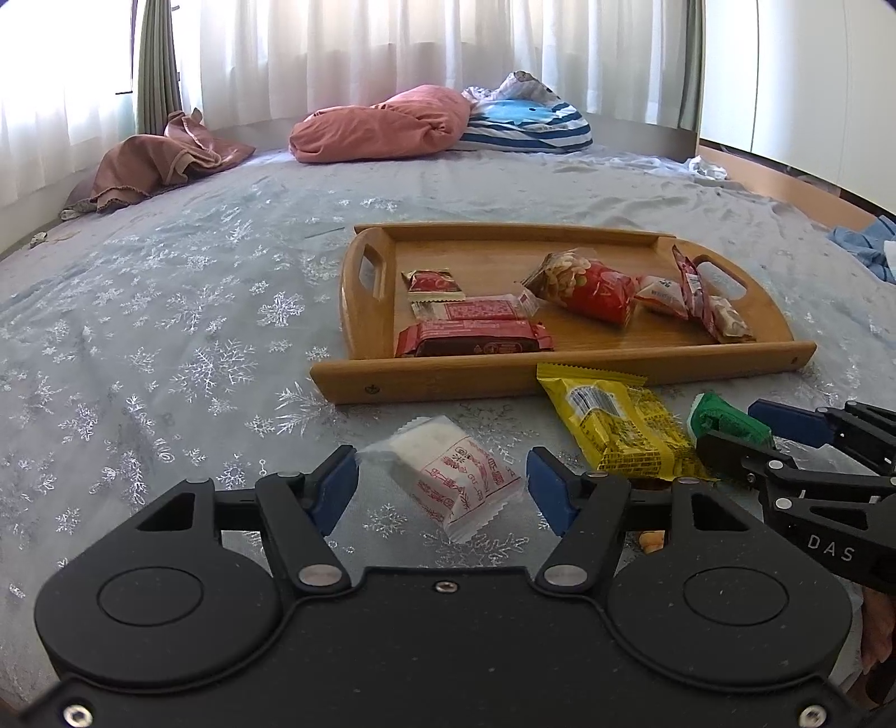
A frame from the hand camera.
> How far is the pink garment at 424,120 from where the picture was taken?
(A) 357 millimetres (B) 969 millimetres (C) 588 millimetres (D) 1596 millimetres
(B)
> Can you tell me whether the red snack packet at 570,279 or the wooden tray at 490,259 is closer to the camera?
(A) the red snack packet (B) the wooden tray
(A)
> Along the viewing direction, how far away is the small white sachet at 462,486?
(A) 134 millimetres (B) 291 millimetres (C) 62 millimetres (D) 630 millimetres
(A)
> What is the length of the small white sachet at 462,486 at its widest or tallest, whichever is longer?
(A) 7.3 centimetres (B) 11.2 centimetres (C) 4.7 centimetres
(C)
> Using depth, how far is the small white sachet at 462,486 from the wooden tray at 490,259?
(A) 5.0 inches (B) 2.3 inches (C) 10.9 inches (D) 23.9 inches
(C)
